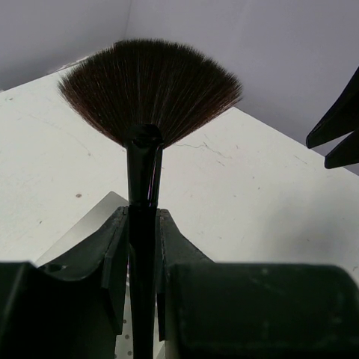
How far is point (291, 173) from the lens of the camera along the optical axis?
512 millimetres

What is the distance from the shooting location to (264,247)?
0.38 meters

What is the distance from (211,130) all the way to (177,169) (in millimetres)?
135

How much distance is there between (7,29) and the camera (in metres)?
0.41

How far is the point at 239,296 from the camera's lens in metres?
0.03

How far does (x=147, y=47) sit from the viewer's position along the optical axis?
130mm

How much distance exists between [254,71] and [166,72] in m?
0.53

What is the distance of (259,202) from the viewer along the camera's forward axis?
1.438ft

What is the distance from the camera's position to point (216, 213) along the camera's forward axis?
1.299ft

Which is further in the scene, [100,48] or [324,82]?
[100,48]

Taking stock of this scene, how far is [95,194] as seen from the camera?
0.35 m

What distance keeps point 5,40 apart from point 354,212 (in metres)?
0.61

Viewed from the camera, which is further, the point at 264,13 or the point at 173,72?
the point at 264,13

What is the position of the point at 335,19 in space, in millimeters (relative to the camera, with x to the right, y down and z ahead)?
(259, -268, 513)

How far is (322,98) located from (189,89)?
0.54 metres

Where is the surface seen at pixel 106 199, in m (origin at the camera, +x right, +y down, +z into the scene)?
(-0.049, 0.014, 0.192)

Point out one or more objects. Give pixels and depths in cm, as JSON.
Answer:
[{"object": "fan brush", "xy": [149, 89], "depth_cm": 12.9}, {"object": "handle", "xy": [143, 225], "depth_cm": 13.3}]

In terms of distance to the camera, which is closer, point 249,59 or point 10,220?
point 10,220
